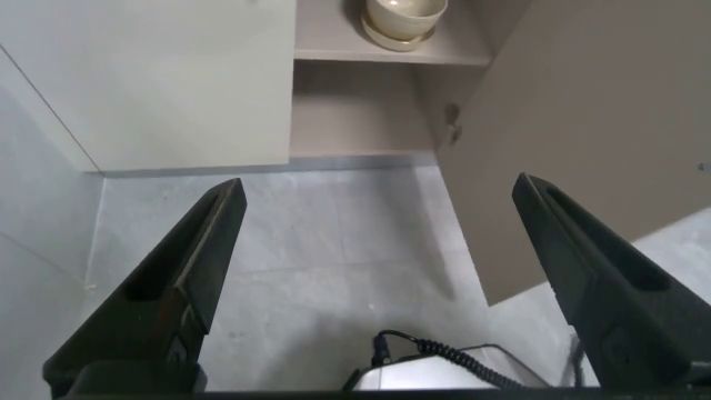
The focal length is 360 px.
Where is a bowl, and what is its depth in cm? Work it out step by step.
Position in the image: (403, 18)
Endpoints: (372, 20), (437, 20)
Apparent span = 437 - 372 = 65 px
Actual span ≈ 11.0 cm
Distance from the camera = focal length · actual span / apparent span = 360 · 11.0 / 65 = 60.9 cm
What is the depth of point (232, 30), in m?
0.519
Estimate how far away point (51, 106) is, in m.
0.569
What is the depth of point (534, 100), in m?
0.612
